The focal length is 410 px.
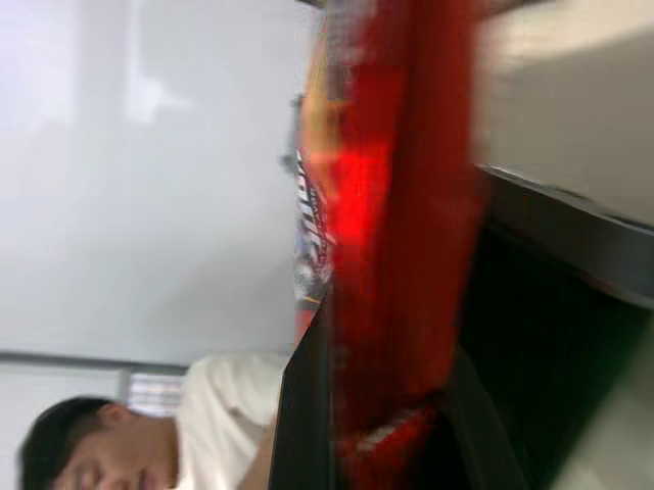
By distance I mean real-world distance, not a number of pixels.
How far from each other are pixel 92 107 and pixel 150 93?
0.126 meters

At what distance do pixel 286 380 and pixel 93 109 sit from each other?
96.4cm

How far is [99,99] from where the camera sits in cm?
83.6

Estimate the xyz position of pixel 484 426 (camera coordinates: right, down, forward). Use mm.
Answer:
(24, 27, 60)

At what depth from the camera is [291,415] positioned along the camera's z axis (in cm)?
6.1

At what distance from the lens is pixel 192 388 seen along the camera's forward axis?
0.775m

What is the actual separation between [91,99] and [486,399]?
3.235 feet

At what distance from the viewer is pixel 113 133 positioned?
0.856 metres

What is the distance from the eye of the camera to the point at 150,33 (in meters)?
0.809

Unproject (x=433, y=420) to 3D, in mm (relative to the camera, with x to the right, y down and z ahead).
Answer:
(17, 27, 63)

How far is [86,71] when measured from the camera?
2.691ft

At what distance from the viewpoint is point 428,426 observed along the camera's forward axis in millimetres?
63

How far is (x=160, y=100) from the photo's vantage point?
84.6 cm

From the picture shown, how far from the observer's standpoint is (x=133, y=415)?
73.5 centimetres

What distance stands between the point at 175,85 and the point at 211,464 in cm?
74.4

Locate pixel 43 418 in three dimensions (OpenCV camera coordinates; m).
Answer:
(-0.493, 0.301, 0.693)
